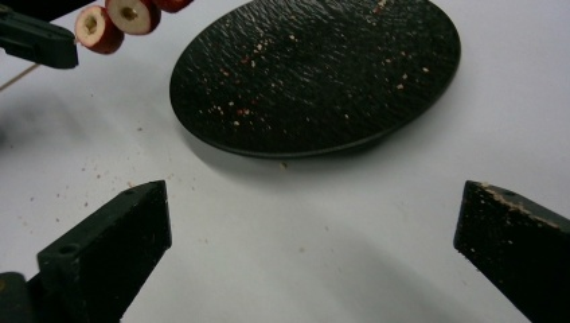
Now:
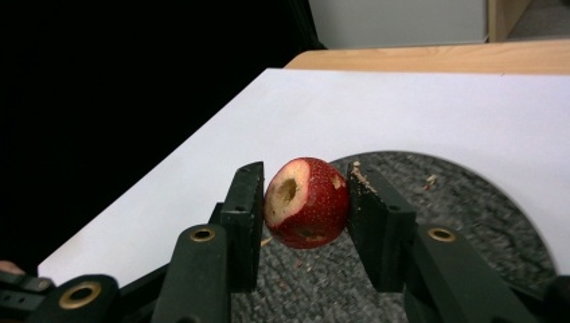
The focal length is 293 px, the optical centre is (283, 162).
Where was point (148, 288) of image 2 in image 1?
on the gripper
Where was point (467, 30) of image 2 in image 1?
out of view
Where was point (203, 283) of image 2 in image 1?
on the gripper
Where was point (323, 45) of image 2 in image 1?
out of view
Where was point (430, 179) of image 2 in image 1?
[380, 0]
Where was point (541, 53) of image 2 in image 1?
out of view
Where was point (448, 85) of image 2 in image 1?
out of view
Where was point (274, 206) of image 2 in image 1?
moved
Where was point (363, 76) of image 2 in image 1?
out of view
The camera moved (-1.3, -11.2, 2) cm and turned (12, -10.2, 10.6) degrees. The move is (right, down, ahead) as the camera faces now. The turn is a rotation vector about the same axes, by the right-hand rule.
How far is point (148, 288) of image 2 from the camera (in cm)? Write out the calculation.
In image 1: it moves with the camera, so can't triangulate
Estimated depth: about 6.4 cm
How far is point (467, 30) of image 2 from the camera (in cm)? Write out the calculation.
In image 1: out of view, so can't triangulate
Estimated depth: about 113.1 cm
